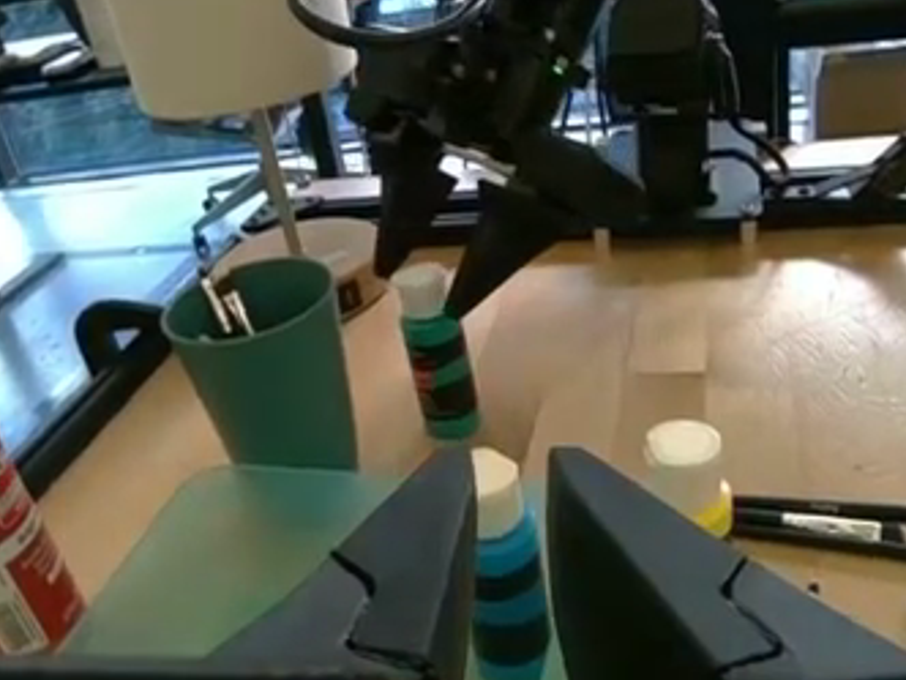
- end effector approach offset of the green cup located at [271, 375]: 28.0 cm
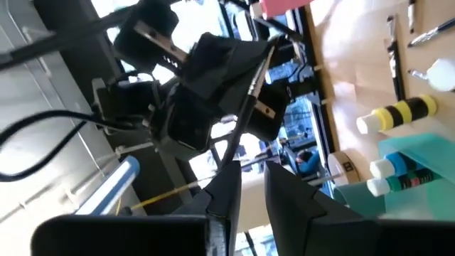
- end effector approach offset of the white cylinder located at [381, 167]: 19.8 cm
